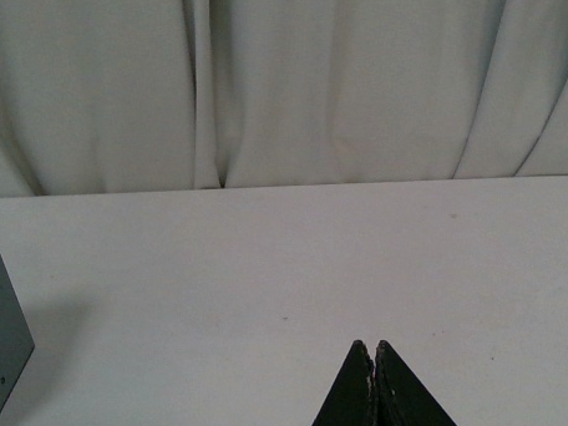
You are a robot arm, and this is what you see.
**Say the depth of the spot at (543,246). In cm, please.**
46.8

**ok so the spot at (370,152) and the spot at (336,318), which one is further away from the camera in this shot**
spot at (370,152)

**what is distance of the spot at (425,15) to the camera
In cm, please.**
49.1

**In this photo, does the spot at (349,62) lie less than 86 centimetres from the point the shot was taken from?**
yes

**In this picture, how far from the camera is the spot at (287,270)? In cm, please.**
44.6

